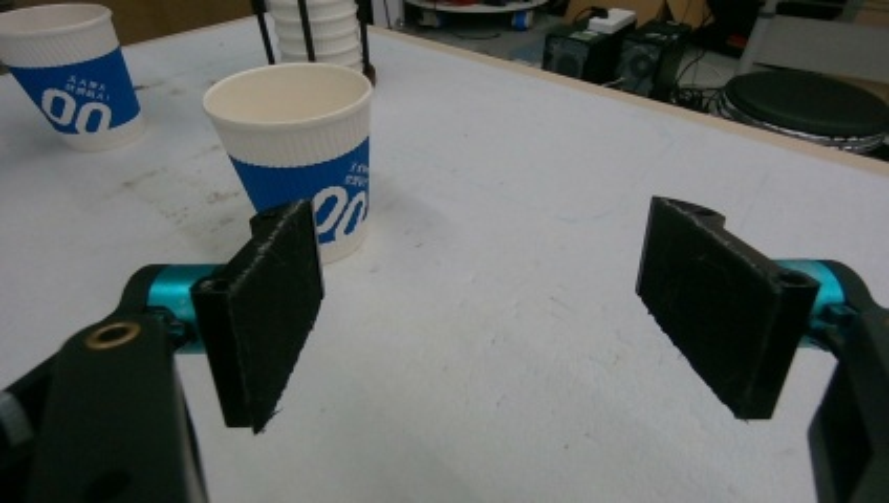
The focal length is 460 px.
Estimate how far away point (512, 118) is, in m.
0.404
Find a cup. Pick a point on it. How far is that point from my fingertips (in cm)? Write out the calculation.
Where the fingertips would meet: at (480, 277), depth ~ 11.2 cm
Cup: at (288, 110), depth ~ 25.5 cm
Ahead = object depth - fingertip depth = 25.5 - 11.2 = 14.3 cm
Right of the fingertips ~ -9.7 cm
Down from the fingertips ~ -8.6 cm
Straight-line distance = sqrt(ahead**2 + right**2 + down**2) = sqrt(14.3**2 + (-9.7)**2 + (-8.6)**2) = 19.3 cm
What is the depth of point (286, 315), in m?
0.091
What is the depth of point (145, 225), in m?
0.290
